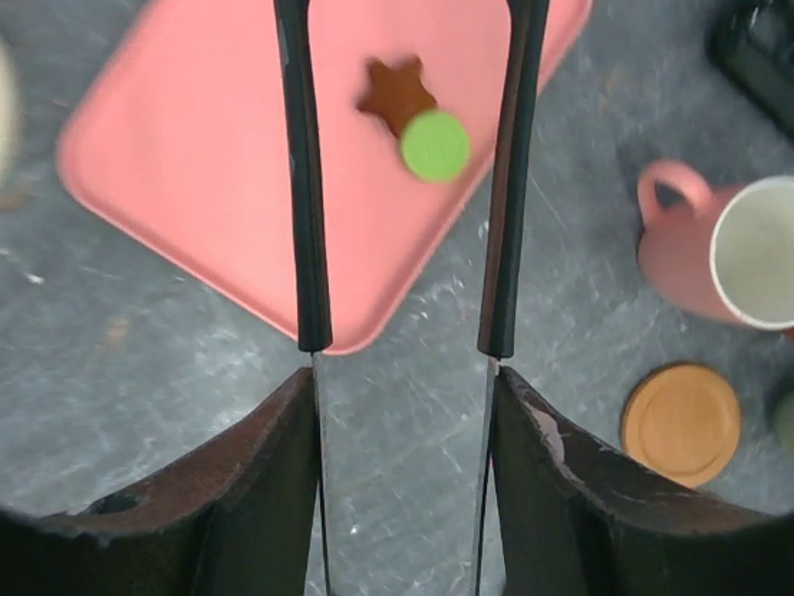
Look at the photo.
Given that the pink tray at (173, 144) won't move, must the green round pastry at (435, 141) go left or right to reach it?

Left

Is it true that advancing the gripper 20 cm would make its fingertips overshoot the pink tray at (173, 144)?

No

